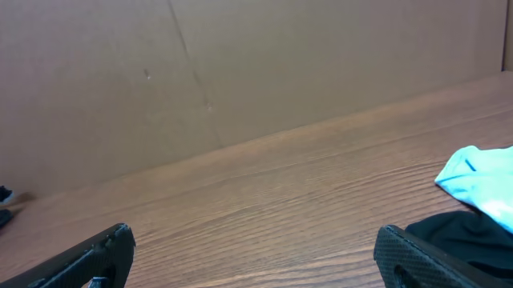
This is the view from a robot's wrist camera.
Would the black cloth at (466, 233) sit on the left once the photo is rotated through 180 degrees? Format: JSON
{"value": "yes"}

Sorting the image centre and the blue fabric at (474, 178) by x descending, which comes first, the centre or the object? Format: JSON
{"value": "the object"}

